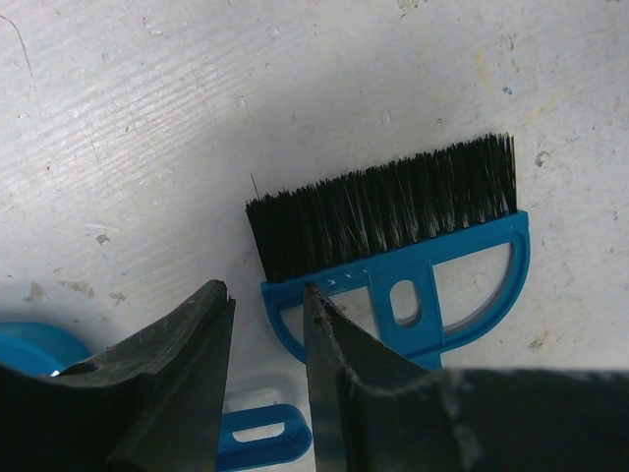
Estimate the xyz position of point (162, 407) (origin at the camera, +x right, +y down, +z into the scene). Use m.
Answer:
(-0.024, 0.027, 0.065)

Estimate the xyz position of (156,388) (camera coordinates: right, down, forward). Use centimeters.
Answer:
(-2.4, 2.4, 6.4)

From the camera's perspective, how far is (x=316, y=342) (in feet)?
0.319

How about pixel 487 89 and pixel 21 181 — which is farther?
pixel 487 89

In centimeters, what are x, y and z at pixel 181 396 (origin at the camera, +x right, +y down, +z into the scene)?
(-2.5, 3.0, 7.7)

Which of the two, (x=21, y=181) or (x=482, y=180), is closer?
(x=21, y=181)

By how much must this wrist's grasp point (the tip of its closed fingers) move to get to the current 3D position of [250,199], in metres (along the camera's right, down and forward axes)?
(-0.006, -0.032, 0.008)

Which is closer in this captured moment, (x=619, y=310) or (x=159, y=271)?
(x=159, y=271)

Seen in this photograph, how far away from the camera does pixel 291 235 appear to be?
16.0cm

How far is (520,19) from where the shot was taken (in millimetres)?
162

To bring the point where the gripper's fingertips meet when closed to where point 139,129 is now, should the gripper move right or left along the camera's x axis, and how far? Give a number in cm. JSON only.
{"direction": "left", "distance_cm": 4.3}

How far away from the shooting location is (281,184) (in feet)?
0.517

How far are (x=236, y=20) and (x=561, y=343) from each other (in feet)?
0.633

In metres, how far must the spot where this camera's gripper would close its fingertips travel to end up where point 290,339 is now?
0.031

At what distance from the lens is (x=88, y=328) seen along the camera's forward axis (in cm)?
15.4

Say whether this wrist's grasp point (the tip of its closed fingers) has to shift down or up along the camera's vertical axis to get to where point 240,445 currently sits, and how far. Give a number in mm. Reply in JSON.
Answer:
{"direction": "down", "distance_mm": 65}

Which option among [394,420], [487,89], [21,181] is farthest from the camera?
[487,89]

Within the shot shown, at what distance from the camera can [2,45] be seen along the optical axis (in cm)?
12.9

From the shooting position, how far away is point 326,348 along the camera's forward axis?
0.088 meters

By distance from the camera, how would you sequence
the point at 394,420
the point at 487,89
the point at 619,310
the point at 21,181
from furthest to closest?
the point at 619,310 → the point at 487,89 → the point at 21,181 → the point at 394,420

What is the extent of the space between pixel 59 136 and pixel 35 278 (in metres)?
0.053

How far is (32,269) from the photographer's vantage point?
0.146 metres

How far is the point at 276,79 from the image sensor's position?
0.149 metres

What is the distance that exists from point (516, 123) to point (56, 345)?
0.188 metres

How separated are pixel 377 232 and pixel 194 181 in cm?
7.2

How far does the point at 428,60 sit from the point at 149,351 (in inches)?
5.41
